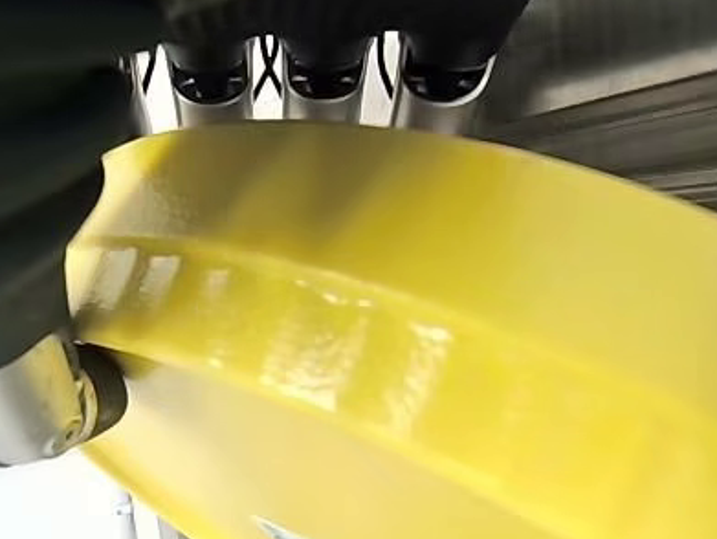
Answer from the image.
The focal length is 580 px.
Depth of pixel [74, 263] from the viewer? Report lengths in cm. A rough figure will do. 9cm.
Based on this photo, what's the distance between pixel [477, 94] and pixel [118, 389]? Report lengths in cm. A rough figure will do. 10cm.
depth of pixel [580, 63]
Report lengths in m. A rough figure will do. 0.16m.
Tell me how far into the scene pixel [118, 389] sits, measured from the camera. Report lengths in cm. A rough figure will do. 11cm.
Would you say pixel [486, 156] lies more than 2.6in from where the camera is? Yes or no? Yes.
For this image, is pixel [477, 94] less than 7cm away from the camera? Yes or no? No.
